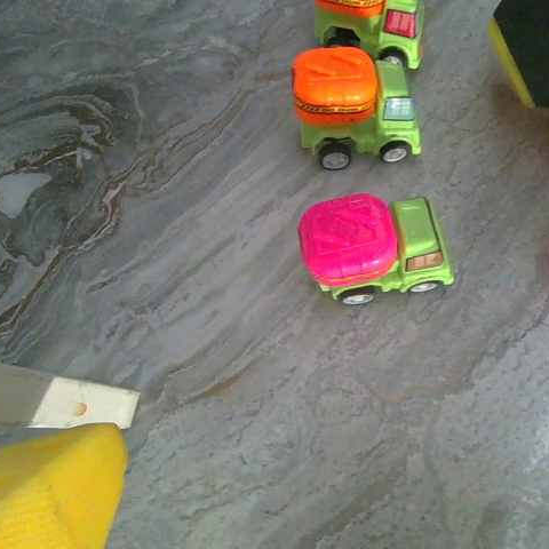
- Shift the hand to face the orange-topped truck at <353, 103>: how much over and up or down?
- right 3 mm, then up 59 mm
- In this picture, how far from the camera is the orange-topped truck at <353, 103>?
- approximately 152 mm
